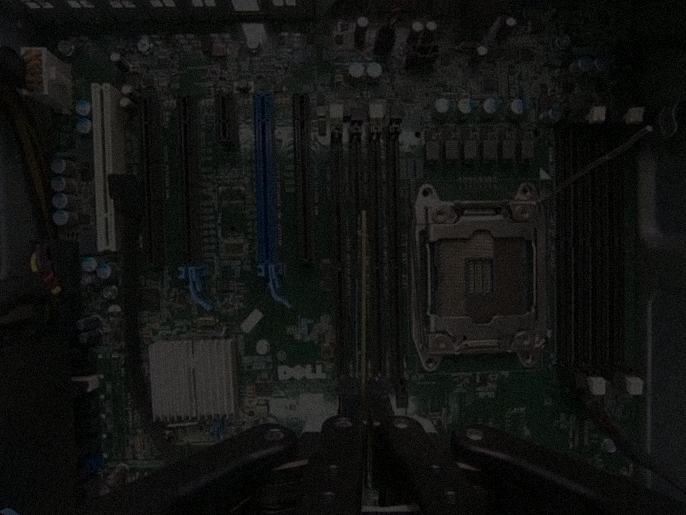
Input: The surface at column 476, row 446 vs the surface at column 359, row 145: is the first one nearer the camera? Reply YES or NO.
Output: YES.
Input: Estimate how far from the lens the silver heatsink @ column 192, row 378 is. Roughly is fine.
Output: Approximately 227 mm.
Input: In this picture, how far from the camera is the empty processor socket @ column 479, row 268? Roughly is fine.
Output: Somewhere near 234 mm.
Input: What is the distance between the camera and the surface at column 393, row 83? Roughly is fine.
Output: Approximately 232 mm.
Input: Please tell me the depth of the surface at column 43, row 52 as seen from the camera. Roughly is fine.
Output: Roughly 204 mm.
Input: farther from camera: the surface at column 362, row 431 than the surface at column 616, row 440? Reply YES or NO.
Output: NO.
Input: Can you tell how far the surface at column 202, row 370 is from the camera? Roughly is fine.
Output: I'd estimate 226 mm.
